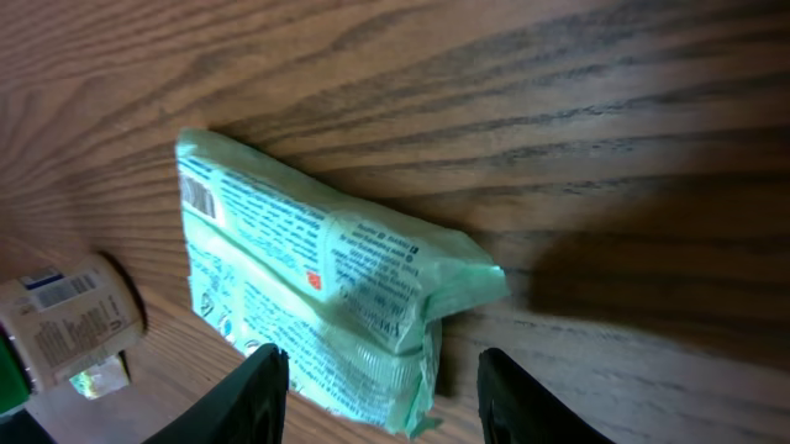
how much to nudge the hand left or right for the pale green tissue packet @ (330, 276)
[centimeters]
1.6 centimeters to the left
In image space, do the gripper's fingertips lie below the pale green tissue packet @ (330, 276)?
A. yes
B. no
A.
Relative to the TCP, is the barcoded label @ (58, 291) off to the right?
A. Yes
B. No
B.
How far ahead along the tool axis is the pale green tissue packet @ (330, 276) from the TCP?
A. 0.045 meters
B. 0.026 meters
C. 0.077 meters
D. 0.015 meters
D.
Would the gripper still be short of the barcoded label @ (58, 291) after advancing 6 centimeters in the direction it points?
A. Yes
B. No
A.
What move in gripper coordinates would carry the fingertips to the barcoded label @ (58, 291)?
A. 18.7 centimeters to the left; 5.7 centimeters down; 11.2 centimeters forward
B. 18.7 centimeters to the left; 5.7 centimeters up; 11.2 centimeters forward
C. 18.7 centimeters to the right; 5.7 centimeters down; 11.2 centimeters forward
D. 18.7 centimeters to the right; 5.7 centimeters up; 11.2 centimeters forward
A.
